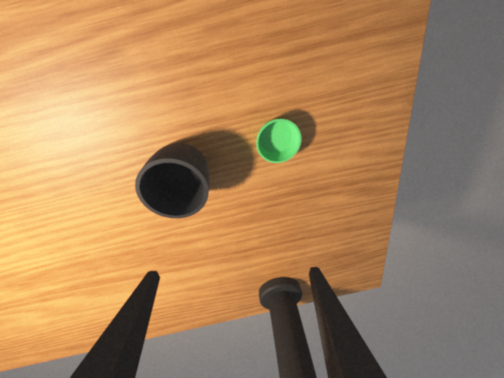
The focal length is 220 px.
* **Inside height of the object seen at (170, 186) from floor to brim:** 5.6 centimetres
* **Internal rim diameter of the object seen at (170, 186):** 7.1 centimetres
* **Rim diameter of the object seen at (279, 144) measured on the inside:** 5.2 centimetres
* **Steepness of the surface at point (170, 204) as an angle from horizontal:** 88°
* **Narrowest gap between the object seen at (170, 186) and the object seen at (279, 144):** 6.6 centimetres
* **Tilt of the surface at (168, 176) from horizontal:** 0°
